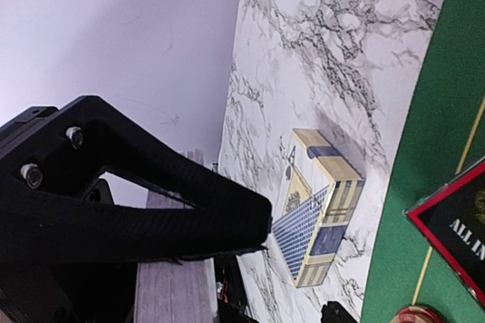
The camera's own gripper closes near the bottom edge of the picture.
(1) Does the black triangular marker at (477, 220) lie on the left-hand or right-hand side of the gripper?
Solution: right
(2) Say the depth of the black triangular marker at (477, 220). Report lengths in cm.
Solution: ~8.0 centimeters
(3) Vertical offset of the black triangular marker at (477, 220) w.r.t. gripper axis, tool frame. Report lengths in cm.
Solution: 3.6 centimeters up
